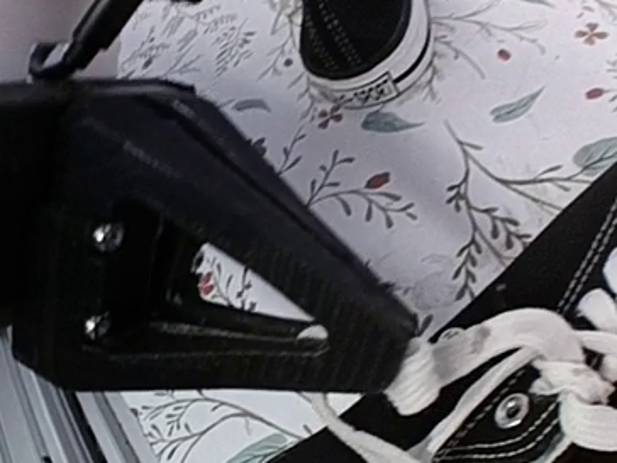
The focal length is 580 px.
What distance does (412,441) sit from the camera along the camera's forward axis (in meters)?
0.146

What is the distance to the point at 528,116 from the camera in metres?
0.225

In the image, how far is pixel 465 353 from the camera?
119mm

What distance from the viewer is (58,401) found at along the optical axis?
0.286m

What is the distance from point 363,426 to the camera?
16.0 centimetres

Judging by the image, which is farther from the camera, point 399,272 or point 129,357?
point 399,272

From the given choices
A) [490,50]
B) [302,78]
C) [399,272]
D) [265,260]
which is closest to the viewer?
[265,260]

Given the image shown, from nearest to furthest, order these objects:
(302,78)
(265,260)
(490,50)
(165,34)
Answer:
1. (265,260)
2. (490,50)
3. (302,78)
4. (165,34)

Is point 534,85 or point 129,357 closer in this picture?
point 129,357

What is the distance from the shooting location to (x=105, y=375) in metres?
0.119

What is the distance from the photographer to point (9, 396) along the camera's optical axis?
1.017 ft

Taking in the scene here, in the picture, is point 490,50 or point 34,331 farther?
point 490,50

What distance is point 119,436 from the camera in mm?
248

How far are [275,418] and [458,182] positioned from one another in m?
0.117

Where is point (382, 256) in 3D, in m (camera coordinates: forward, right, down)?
(0.228, 0.029, 0.010)

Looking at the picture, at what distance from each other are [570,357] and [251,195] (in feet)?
0.254

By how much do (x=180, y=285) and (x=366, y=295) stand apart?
0.053 m

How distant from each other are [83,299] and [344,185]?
15.9 centimetres

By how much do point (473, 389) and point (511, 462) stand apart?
0.067 ft

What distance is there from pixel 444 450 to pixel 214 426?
118mm

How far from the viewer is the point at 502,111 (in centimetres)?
23.3

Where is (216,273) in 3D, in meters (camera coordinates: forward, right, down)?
(0.269, -0.043, 0.020)

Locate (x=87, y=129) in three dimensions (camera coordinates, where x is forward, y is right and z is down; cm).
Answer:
(10.3, -4.1, -2.0)
